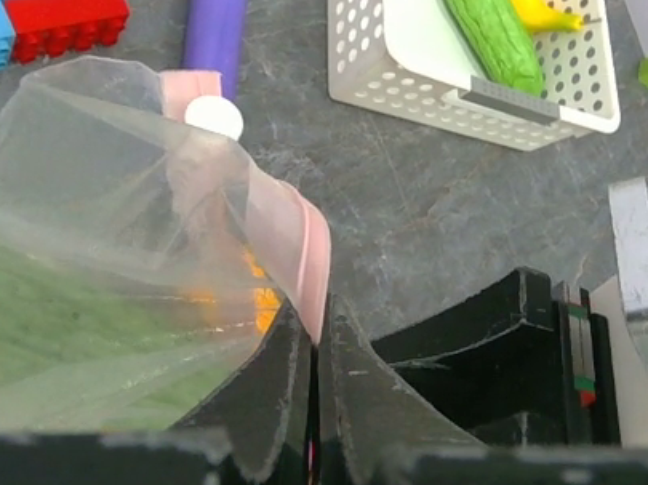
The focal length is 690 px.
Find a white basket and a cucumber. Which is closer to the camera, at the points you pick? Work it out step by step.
White basket: at (407, 72), depth ≈ 43.0 cm
Cucumber: at (482, 12), depth ≈ 52.9 cm
Compare the depths: 43.0 < 52.9
Answer: white basket
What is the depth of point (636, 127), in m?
0.657
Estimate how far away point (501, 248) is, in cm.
52.3
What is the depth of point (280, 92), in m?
0.456
